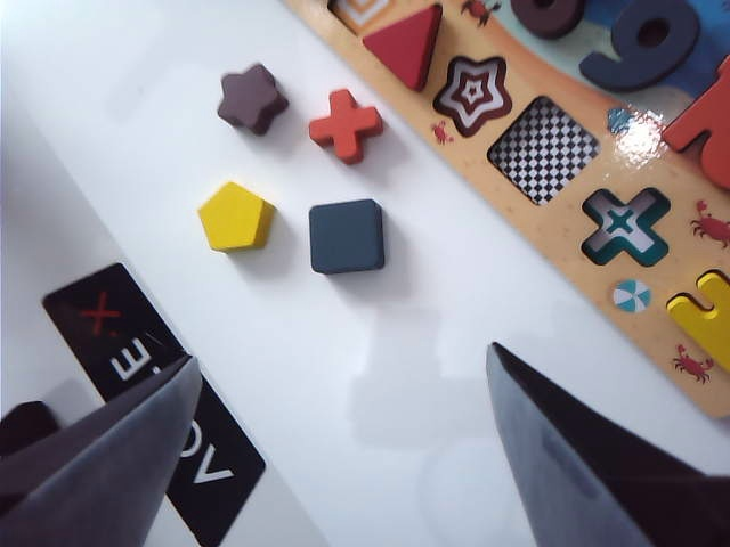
How far is it from the cube @ (348, 236) over to the red cross @ (345, 124)?
[A] 0.029 metres [B] 0.112 metres [C] 0.221 metres [D] 0.057 metres
D
I'd like the distance from the camera to the yellow pentagon @ (236, 215).
[A] 0.267 metres [B] 0.077 metres [C] 0.143 metres
A
Let me know the depth of the spot at (178, 517).
[A] 0.280 metres [B] 0.172 metres
A
the spot at (8, 198) vs the brown star @ (252, 99), which is further away
[A] the brown star @ (252, 99) [B] the spot at (8, 198)
B
Please compare the cube @ (348, 236) and the spot at (108, 144) and say which is nearer to the camera.
[A] the spot at (108, 144) [B] the cube @ (348, 236)
B
What's the 3D distance the yellow pentagon @ (236, 215) to the brown star @ (252, 99)?
[A] 0.088 metres [B] 0.178 metres [C] 0.126 metres [D] 0.062 metres
D
Which is closer to the camera if you compare the spot at (428, 131) and the spot at (148, 271)?
[A] the spot at (148, 271) [B] the spot at (428, 131)
B
